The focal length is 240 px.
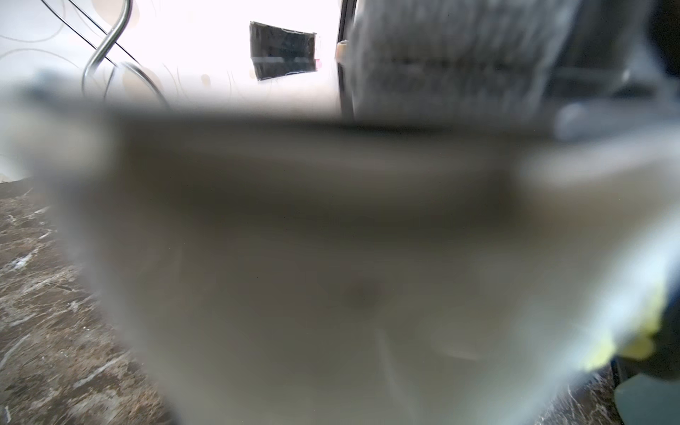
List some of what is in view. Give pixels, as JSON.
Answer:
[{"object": "thermos", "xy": [330, 276]}]

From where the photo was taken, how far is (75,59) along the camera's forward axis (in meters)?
0.365

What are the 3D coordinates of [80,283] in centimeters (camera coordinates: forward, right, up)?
(23.7, -25.8, -6.7)

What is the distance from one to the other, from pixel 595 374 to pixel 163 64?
2.468ft

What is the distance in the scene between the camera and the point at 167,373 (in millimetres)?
144

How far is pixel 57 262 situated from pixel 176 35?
40.5cm

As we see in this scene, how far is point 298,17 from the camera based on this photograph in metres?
0.606

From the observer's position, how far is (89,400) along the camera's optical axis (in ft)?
0.565

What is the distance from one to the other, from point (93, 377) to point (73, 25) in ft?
1.511

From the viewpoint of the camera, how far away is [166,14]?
420 millimetres

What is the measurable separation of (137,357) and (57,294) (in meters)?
0.112

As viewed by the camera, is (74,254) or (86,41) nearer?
(74,254)

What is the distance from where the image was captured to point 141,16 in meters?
0.398

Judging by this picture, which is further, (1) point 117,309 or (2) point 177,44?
(2) point 177,44

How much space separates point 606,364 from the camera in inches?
9.98

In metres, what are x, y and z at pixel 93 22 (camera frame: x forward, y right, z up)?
(0.363, -0.374, 0.273)

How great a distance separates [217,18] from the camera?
1.566ft

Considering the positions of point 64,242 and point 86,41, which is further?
point 86,41
